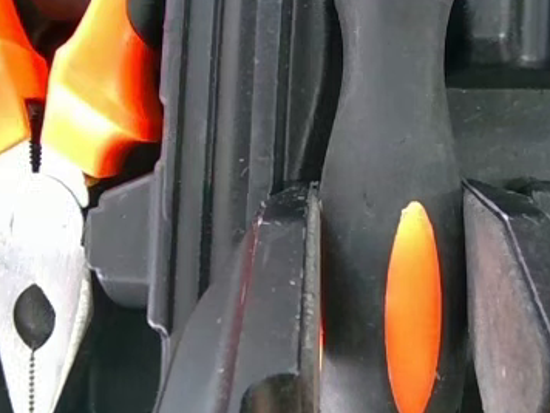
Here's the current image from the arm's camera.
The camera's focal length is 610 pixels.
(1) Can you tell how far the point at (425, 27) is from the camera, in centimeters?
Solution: About 8.5 centimeters.
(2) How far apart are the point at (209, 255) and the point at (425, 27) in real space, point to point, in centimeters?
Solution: ~5.0 centimeters
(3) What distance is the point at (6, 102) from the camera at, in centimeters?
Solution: I'd estimate 11.6 centimeters.
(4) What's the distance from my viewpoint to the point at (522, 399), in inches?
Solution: 2.5 inches or so.
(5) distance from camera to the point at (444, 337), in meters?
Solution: The camera is 0.085 meters from the point at (444, 337).
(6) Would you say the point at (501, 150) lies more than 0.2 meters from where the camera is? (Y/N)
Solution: N
